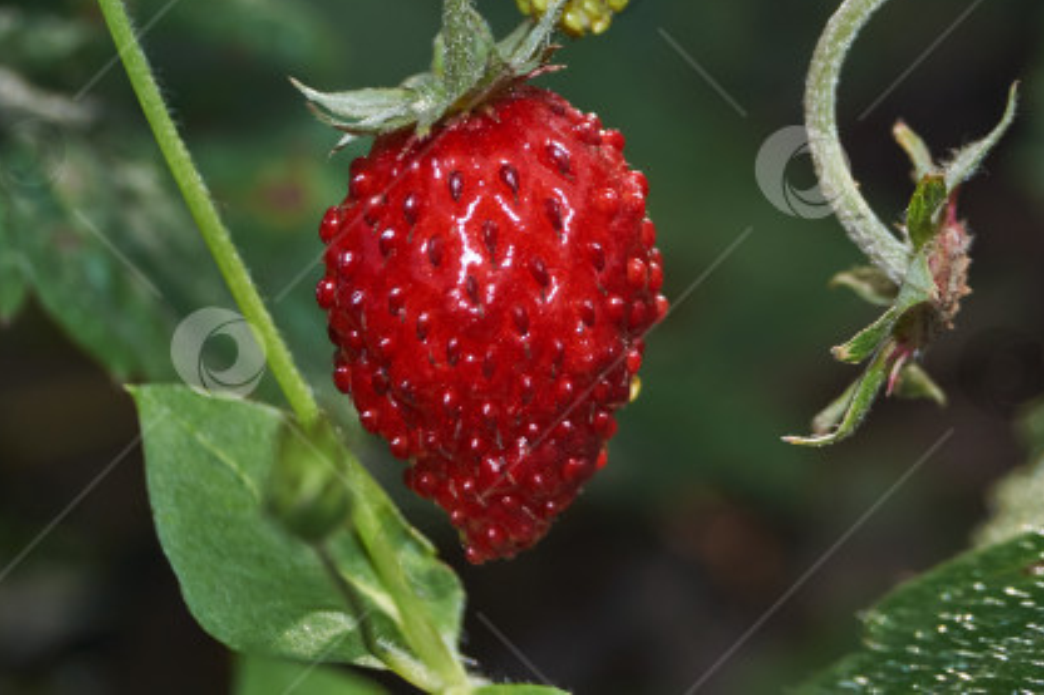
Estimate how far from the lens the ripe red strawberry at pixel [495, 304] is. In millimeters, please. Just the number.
108

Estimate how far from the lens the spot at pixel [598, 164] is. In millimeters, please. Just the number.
111

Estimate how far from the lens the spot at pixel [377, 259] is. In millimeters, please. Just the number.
109

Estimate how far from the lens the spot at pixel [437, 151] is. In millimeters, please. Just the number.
110

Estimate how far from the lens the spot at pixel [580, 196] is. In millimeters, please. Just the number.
110

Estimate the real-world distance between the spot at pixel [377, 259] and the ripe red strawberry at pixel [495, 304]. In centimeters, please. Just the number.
0.5

